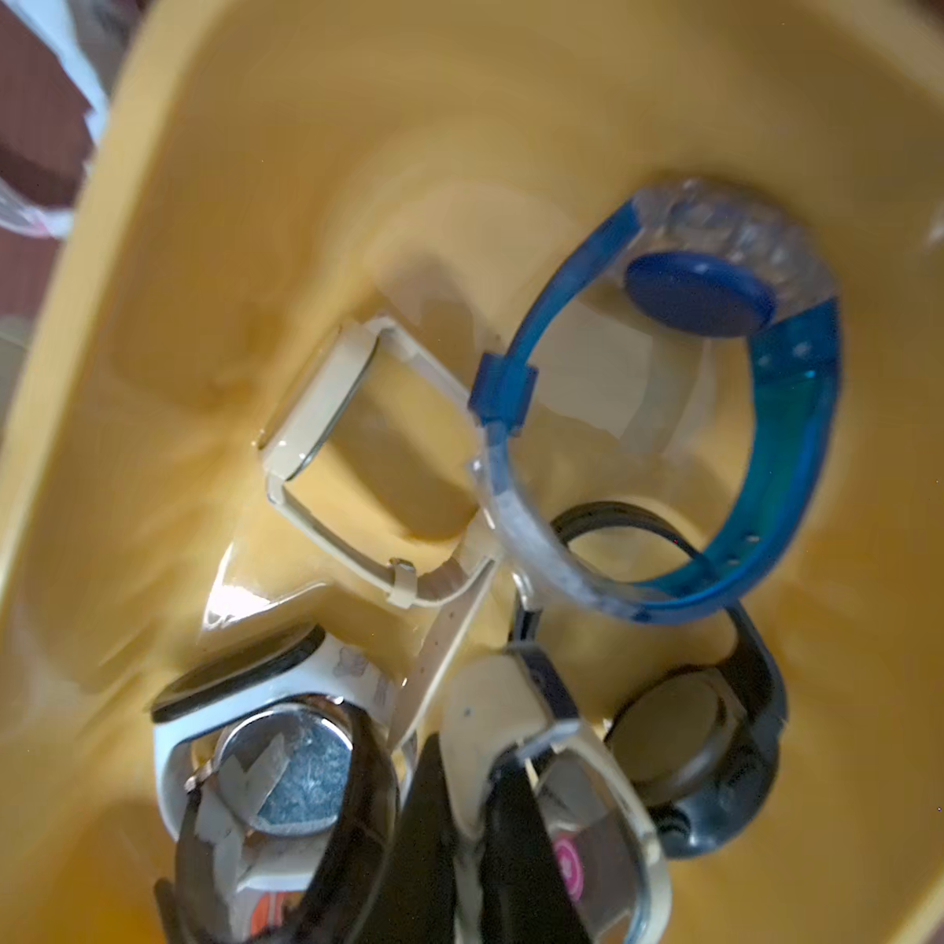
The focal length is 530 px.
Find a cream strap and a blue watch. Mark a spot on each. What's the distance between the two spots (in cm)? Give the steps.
Cream strap: pixel (84, 31), depth ≈ 9.9 cm
Blue watch: pixel (702, 253), depth ≈ 9.4 cm
Difference in the image plane ≈ 12.1 cm
Depth difference = 9.9 - 9.4 = 0.5 cm
Total distance = sqrt(difference in the image plane^2 + depth difference^2) = sqrt(12.1^2 + 0.5^2) = 12.1 cm
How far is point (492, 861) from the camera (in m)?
0.061
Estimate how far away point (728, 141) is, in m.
0.085
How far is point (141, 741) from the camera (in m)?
0.144
